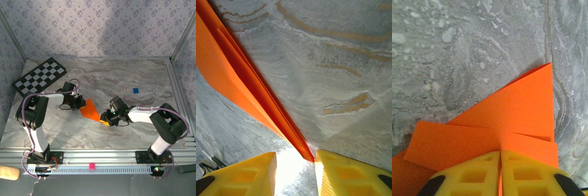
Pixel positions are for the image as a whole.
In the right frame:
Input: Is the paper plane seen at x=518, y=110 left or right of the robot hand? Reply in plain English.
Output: Measured against the claw, the paper plane seen at x=518, y=110 lies right.
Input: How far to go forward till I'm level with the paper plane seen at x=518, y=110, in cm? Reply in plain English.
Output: To be level with the paper plane seen at x=518, y=110, the gripper must still advance 0.7 cm.
